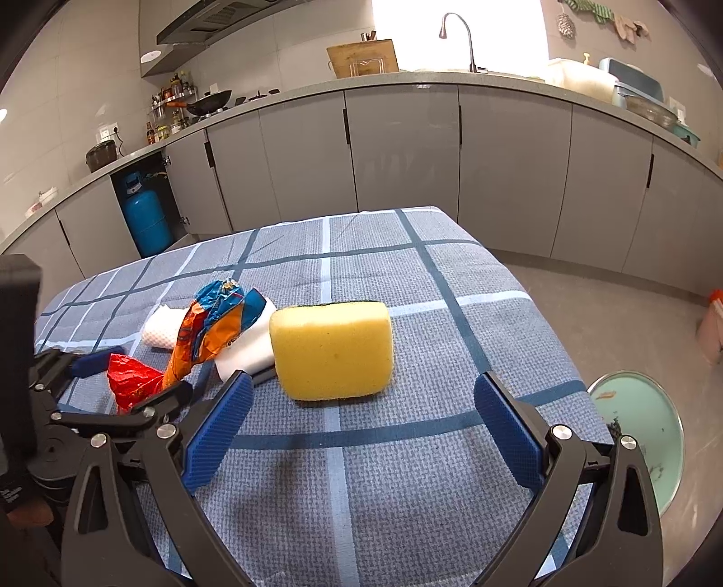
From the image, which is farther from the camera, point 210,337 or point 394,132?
point 394,132

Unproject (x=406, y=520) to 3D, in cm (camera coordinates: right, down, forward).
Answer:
(2.2, 11.3, 10.5)

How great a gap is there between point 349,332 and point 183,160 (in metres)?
1.759

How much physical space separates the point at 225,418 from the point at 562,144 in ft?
3.714

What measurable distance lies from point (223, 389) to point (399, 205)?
43.36 inches

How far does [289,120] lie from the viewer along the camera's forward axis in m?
0.986

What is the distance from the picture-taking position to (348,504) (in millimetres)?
116

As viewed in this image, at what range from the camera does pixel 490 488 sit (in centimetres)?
11.1

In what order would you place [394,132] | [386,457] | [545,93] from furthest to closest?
1. [394,132]
2. [545,93]
3. [386,457]

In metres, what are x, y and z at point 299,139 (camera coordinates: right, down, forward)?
(-0.266, -0.669, 1.033)

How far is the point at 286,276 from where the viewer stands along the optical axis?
11.20 inches

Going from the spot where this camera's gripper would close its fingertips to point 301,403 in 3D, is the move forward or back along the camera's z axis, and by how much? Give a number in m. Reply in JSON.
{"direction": "forward", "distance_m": 0.040}

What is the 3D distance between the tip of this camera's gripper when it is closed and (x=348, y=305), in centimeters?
4.5

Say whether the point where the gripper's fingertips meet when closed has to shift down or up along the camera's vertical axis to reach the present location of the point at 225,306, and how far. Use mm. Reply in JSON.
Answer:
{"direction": "up", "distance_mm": 30}

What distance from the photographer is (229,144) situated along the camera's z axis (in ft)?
3.729

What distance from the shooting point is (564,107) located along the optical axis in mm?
595

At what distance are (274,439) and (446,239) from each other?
0.897 ft

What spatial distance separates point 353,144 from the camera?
3.231 ft

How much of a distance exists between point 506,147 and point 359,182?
0.606m

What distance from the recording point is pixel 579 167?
0.704 metres

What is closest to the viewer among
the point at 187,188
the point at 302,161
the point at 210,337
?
the point at 210,337

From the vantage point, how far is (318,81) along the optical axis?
4.207ft

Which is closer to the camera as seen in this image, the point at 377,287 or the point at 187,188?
the point at 377,287

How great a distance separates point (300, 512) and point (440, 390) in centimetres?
11.3

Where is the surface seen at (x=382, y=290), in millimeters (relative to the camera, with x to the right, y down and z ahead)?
(18, -6, 251)

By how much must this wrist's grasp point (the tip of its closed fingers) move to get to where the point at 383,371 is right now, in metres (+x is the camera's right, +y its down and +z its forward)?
(0.011, 0.006, 0.026)

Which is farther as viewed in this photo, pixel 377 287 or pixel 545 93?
pixel 545 93
